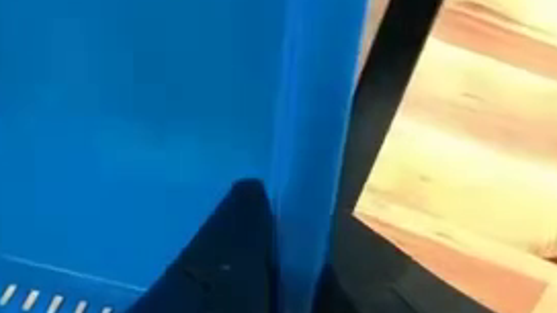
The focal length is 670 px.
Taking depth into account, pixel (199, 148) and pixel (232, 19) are 0.04 meters apart.
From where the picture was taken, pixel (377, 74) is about 0.16 meters away.
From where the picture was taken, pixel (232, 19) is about 0.15 meters away.
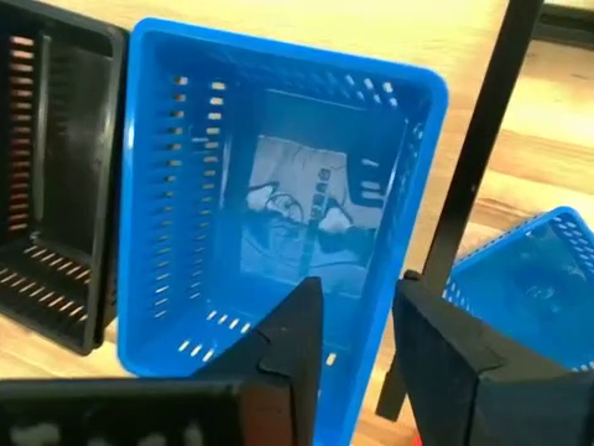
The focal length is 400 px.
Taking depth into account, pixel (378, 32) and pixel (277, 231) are 0.11 meters apart.
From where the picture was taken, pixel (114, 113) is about 0.17 meters away.
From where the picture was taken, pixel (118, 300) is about 0.18 meters away.
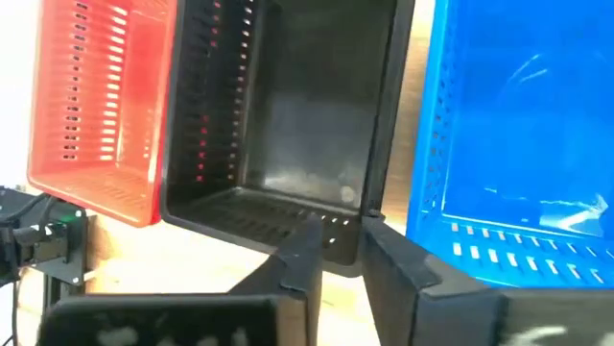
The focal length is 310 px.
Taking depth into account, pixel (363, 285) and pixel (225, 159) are 0.23 meters apart.
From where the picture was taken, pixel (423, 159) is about 0.12 meters away.
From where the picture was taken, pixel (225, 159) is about 0.21 meters away.
